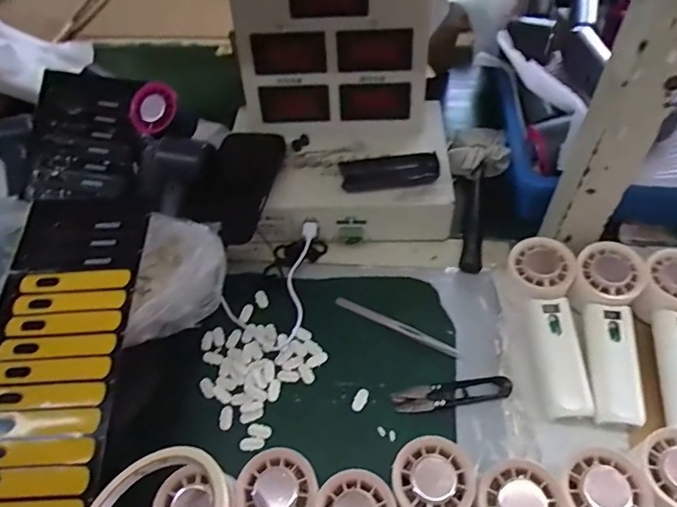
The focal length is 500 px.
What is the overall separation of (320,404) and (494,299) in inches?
7.83

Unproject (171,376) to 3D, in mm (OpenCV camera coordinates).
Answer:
(-143, 105, 427)

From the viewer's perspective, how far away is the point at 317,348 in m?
0.472

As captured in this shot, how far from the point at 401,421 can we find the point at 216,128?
1.375 ft

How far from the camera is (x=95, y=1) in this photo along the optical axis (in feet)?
2.966

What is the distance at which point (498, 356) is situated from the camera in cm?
45.7

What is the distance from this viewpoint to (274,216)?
52.1cm

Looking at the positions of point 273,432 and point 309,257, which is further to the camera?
point 309,257

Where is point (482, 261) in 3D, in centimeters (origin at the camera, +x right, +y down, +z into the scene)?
(14.9, 0.9, 51.7)

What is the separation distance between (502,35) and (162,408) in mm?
501

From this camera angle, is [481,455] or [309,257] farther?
[309,257]

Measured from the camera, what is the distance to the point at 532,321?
1.471ft

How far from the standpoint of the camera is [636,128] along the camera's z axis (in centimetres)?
36.9

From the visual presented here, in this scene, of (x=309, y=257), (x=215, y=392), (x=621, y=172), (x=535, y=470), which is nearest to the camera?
(x=535, y=470)

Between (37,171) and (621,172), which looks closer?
(621,172)

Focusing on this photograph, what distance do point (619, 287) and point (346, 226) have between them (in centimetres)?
26.0

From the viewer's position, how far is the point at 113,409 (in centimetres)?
36.2

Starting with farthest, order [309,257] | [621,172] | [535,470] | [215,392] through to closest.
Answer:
[309,257]
[215,392]
[621,172]
[535,470]

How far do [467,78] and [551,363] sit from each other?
0.529 metres

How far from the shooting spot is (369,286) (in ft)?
1.672

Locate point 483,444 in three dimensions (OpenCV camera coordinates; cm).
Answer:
(12.0, 15.8, 41.2)

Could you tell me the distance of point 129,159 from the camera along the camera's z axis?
0.567 m

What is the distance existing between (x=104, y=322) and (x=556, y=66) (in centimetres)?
52.7
